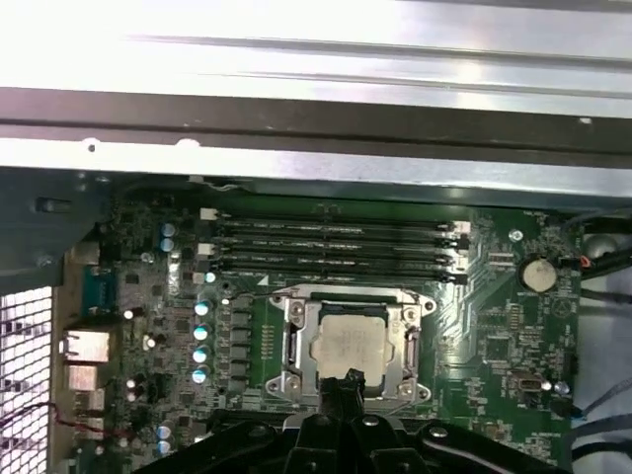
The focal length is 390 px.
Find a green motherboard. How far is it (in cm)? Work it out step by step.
Location: (238, 296)
Endpoints: (112, 330), (577, 330)
Apparent span = 577 − 112 = 465 px
Actual span ≈ 28.7 cm
Distance = focal length × actual span ÷ apparent span = 390 × 28.7 ÷ 465 = 24.1 cm
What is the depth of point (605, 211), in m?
0.232
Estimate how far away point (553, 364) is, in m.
0.248
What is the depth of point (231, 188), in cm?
22.8
